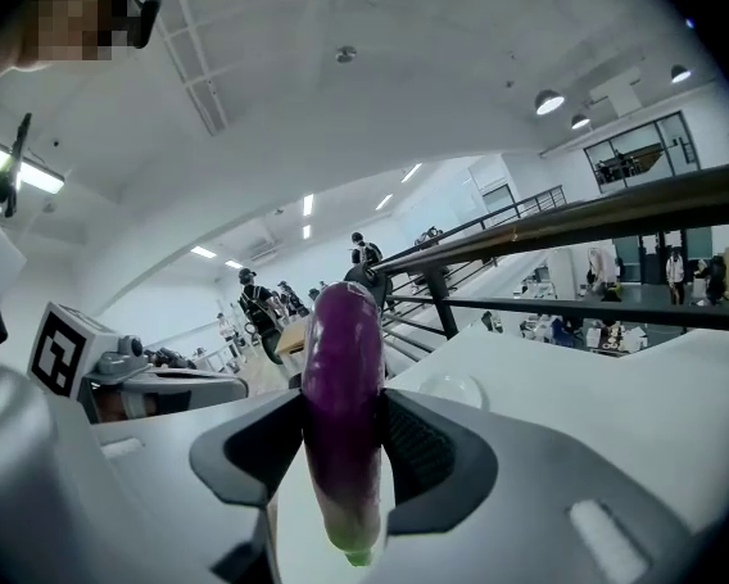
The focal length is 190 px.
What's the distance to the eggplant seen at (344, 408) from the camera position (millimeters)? Estimated at 85 millimeters.
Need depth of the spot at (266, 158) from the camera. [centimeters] Roughly 188.4 centimeters.
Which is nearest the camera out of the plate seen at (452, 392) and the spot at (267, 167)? Should be the plate seen at (452, 392).
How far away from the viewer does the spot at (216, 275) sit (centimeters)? It's 442.9 centimeters away.
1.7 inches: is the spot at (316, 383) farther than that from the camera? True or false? True
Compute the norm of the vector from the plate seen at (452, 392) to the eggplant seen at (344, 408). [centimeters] I get 34.0 centimeters.
